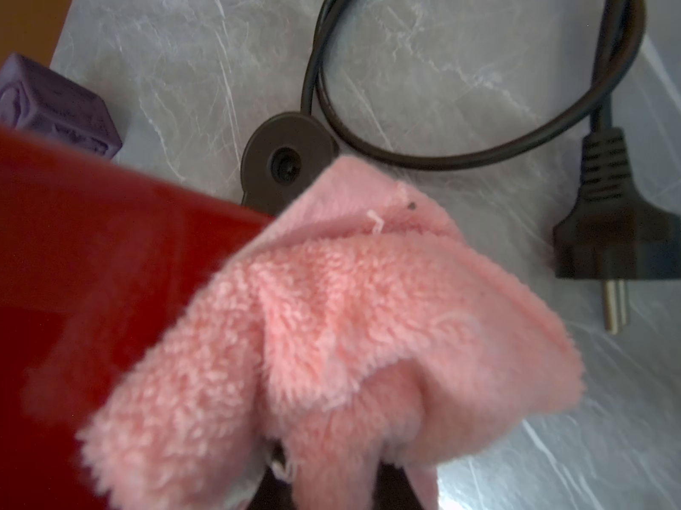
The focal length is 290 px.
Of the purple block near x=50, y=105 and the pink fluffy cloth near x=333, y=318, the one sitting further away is the purple block.
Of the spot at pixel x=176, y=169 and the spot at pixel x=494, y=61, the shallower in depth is the spot at pixel x=494, y=61.
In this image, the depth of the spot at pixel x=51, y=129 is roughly 7.7 inches.
